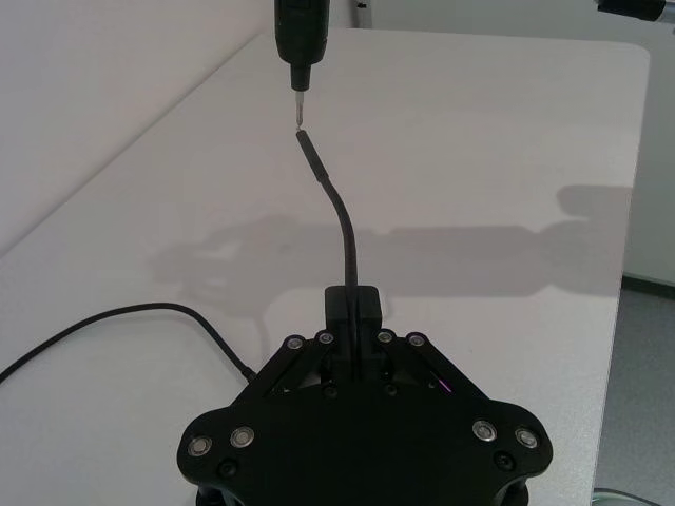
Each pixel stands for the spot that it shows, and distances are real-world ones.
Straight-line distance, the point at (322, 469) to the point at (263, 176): 13.8 inches.
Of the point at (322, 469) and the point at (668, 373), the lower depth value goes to the point at (322, 469).
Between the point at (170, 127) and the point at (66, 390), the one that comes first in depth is the point at (66, 390).
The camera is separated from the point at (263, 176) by 16.2 inches.
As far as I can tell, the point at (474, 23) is 32.6 inches from the camera.
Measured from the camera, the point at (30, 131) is 15.9 inches away.
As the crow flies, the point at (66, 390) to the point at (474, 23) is 35.8 inches.
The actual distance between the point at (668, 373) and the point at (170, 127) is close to 49.9 inches.
